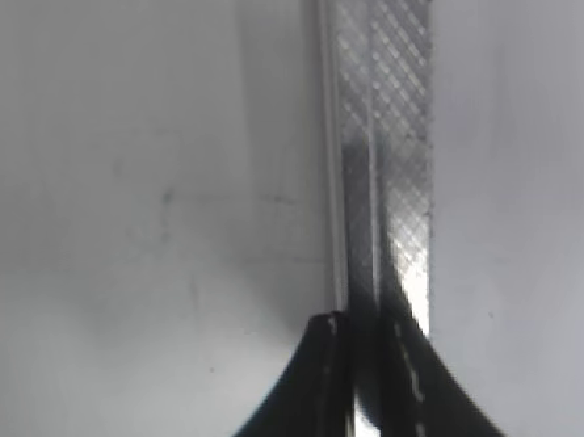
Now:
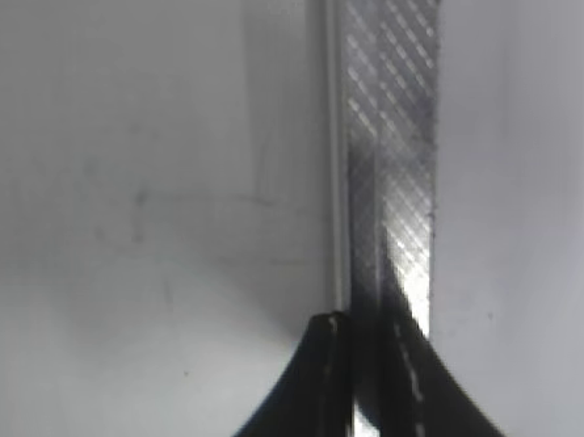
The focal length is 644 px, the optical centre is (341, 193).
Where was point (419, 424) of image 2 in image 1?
on the gripper
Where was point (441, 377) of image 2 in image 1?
on the gripper
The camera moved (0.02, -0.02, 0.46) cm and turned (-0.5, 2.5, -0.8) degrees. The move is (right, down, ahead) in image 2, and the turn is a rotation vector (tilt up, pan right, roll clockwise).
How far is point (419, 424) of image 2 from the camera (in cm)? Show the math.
Same point in image 1: it moves with the camera, so can't triangulate
Depth by eye: about 8.2 cm
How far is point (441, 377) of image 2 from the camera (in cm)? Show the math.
Same point in image 1: it moves with the camera, so can't triangulate
Depth by eye: about 9.4 cm
